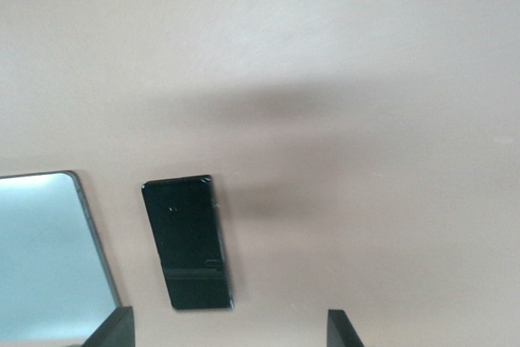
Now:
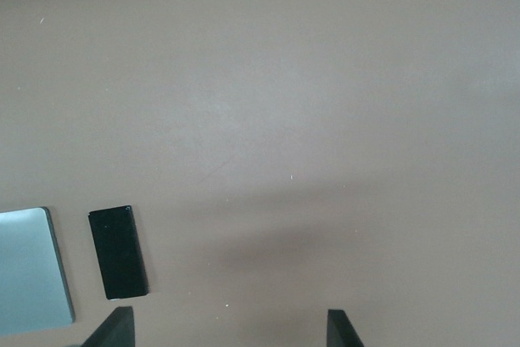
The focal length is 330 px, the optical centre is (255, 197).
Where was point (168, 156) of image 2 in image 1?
[282, 91]
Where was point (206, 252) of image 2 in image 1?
[330, 254]
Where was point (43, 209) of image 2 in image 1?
[69, 174]
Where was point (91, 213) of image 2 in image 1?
[146, 185]
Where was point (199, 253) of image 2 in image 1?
[319, 255]
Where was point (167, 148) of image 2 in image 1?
[282, 76]
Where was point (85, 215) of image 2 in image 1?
[136, 188]
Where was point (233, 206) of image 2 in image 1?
[388, 186]
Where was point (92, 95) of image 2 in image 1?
out of view
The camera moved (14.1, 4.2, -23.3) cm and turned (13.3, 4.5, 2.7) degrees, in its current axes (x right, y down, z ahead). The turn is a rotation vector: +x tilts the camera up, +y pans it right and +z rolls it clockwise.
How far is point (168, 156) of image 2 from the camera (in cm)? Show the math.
Same point in image 1: (282, 91)
Lens distortion: small
Without the rotation = (282, 91) rotated by (-13.3, -4.5, -2.7) degrees = (252, 171)
Disparity in x = 252 − 168 = 84 px
Pixels from centre = 252 − 255 = -3 px
Depth = (focal length × move right − pixels from centre × move ahead) ÷ disparity = (330 × 14.1 − (-3) × (-23.3)) ÷ 84 = (4653 − 69.9) ÷ 84 = 4583.1 ÷ 84 = 54.6 cm
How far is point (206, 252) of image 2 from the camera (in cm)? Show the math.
Same point in image 1: (330, 254)
Lens distortion: small
Without the rotation = (330, 254) rotated by (-13.3, -4.5, -2.7) degrees = (312, 333)
Disparity in x = 312 − 206 = 106 px
Pixels from centre = 312 − 255 = 57 px
Depth = (focal length × move right − pixels from centre × move ahead) ÷ disparity = (330 × 14.1 − 57 × (-23.3)) ÷ 106 = (4653 − (-1328.1)) ÷ 106 = 5981.1 ÷ 106 = 56.4 cm
